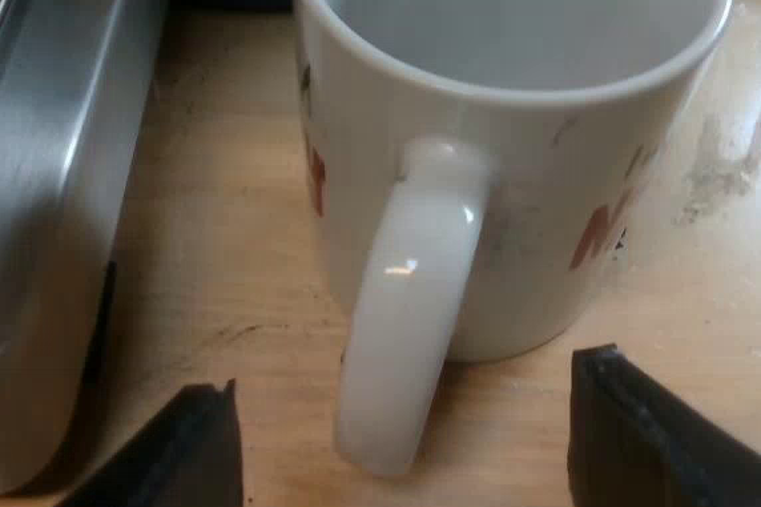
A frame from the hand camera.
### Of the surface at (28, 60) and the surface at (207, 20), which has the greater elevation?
the surface at (28, 60)

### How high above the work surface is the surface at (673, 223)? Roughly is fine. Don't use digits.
zero centimetres

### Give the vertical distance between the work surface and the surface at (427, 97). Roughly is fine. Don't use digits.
nine centimetres

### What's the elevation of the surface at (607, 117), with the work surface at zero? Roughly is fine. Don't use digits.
nine centimetres

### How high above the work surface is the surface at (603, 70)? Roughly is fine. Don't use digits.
six centimetres

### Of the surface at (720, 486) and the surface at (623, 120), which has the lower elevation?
the surface at (623, 120)

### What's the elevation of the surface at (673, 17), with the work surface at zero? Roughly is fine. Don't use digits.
eight centimetres

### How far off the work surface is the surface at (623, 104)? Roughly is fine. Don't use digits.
nine centimetres

